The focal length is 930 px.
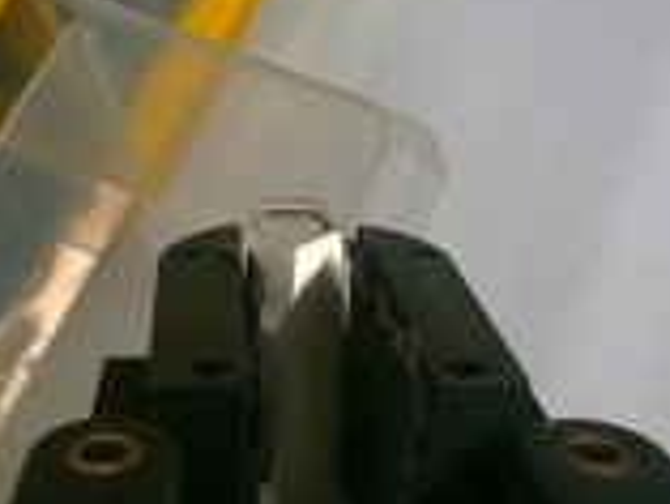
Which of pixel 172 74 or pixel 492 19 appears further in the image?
pixel 492 19

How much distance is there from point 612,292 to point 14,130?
0.557ft

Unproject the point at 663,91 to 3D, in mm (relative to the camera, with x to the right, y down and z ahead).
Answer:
(97, -48, 294)

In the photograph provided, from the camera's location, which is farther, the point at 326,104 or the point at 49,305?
the point at 49,305

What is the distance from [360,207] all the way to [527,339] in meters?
0.116

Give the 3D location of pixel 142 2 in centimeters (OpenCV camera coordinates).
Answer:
(-5.0, -6.5, 23.9)

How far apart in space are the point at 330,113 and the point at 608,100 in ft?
0.478

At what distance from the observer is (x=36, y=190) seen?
0.648ft

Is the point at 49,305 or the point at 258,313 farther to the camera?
the point at 49,305

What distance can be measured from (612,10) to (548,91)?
0.036 meters

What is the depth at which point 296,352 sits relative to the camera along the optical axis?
3.68 inches

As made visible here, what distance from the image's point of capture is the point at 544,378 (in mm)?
258

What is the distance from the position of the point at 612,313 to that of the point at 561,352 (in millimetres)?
18

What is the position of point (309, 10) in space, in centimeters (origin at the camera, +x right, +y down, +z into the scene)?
(-0.9, -7.8, 30.4)

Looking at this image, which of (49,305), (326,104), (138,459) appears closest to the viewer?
(138,459)

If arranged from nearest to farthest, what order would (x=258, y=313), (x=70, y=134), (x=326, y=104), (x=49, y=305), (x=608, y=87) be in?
(x=258, y=313) → (x=326, y=104) → (x=70, y=134) → (x=49, y=305) → (x=608, y=87)

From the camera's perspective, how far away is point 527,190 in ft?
0.920

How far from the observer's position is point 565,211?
278mm

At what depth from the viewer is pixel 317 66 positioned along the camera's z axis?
29.6 cm

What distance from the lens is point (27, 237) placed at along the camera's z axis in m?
0.207

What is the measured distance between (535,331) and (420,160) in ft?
0.362

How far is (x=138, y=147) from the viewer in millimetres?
232

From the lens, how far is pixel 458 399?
7.6cm
